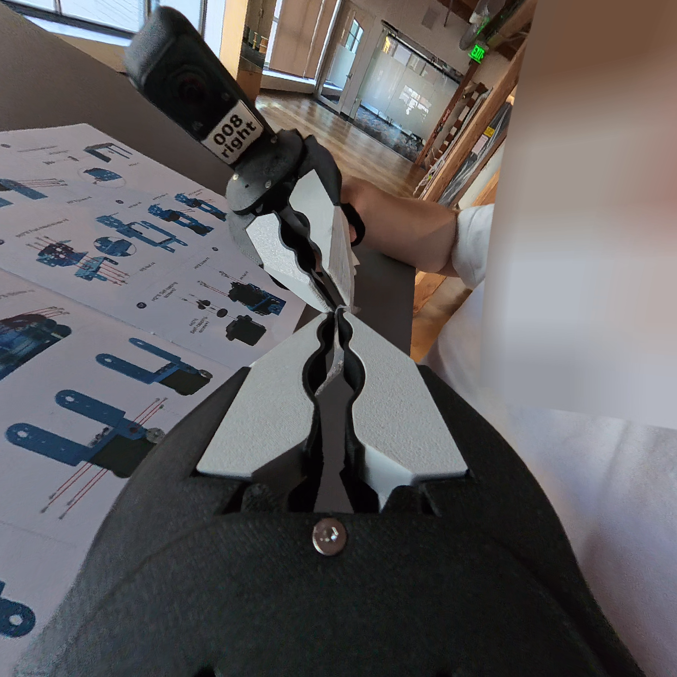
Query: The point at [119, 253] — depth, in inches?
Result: Roughly 8.1in.
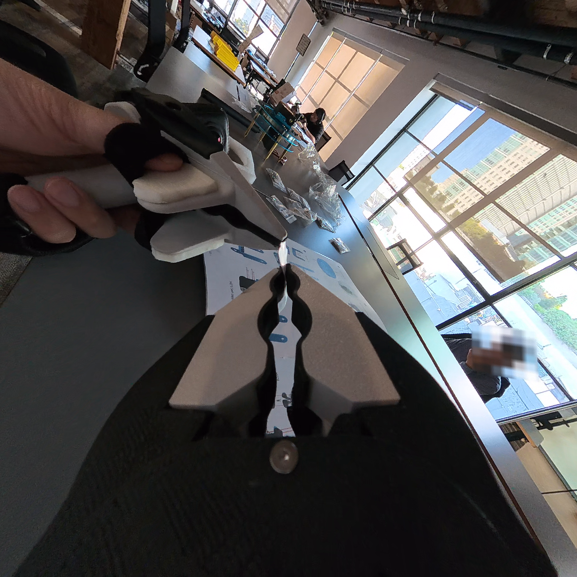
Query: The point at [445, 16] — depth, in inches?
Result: Roughly 129.0in.
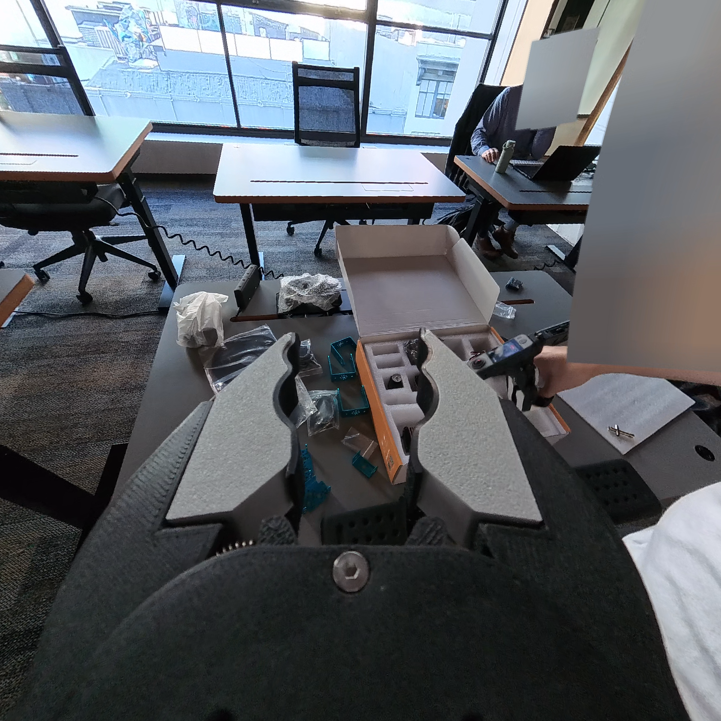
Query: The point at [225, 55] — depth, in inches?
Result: Roughly 100.4in.
